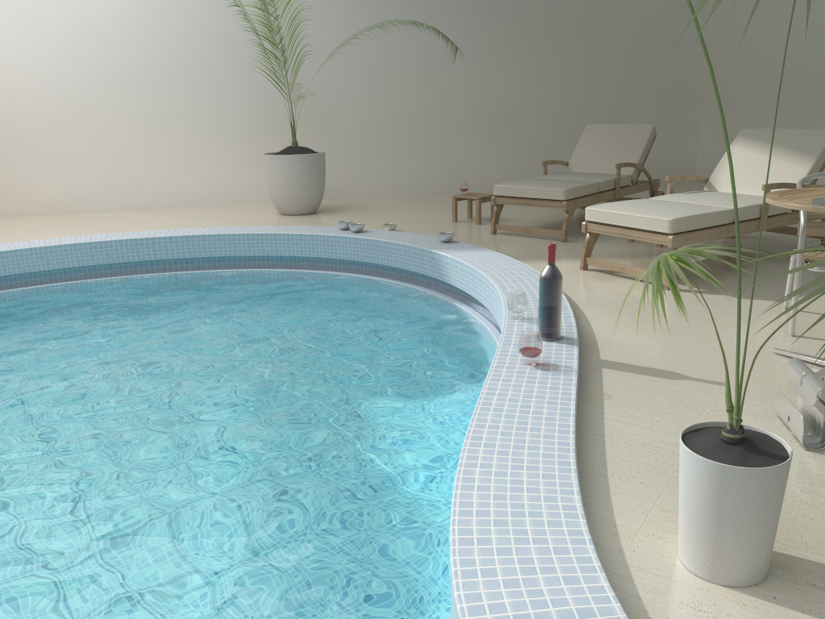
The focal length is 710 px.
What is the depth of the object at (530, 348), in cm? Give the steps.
Edge pixels: (530, 331), (530, 362)
Physical span ≈ 13.0 cm
Span in pixels = 362 - 331 = 31 px
Depth = focal length · physical span / span in pixels = 710 · 13.0 / 31 = 297.7 cm
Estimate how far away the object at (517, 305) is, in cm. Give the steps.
Edge pixels: (517, 290), (517, 319)
Physical span ≈ 14.3 cm
Span in pixels = 319 - 290 = 29 px
Depth = focal length · physical span / span in pixels = 710 · 14.3 / 29 = 350.1 cm
